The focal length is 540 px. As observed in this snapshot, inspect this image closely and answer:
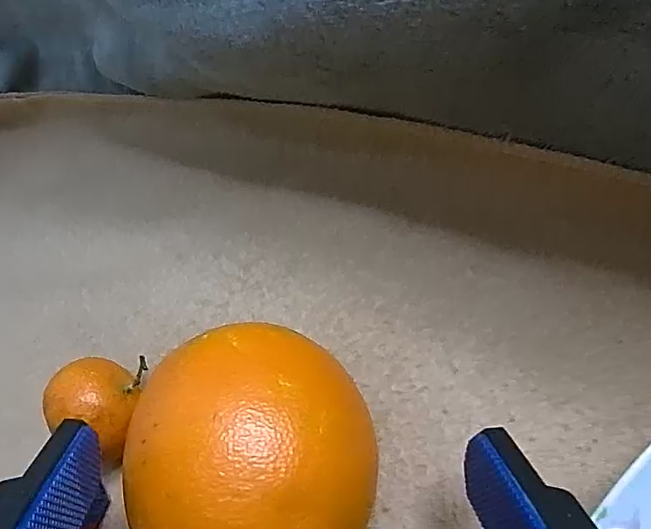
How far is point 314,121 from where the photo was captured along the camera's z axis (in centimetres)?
20.3

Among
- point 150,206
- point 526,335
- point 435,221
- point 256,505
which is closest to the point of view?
point 256,505

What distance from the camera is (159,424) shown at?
0.112 meters

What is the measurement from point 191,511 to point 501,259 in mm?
117

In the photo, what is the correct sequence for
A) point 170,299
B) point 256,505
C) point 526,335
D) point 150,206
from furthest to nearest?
point 150,206
point 170,299
point 526,335
point 256,505

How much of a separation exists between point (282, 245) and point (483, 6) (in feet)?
0.363

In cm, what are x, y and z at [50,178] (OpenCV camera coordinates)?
(-15.1, -4.9, 26.7)

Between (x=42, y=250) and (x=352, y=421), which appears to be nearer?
(x=352, y=421)

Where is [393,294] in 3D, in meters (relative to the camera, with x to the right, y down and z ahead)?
(0.022, 0.009, 0.171)

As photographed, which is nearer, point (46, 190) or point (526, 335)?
point (526, 335)

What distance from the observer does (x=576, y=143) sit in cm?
14.4

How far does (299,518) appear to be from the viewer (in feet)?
0.335

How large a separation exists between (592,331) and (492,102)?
72 millimetres

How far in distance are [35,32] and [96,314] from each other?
18.9 cm

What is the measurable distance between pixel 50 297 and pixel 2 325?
3.3 centimetres

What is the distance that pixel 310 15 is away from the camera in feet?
0.470

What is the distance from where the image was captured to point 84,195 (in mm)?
249

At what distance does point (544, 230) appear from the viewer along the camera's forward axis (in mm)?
161

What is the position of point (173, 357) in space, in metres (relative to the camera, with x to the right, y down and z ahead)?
(-0.037, 0.023, 0.127)

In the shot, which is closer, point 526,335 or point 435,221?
point 526,335

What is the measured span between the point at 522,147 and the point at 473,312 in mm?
54

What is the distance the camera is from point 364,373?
0.162 metres

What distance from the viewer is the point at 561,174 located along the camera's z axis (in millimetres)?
155
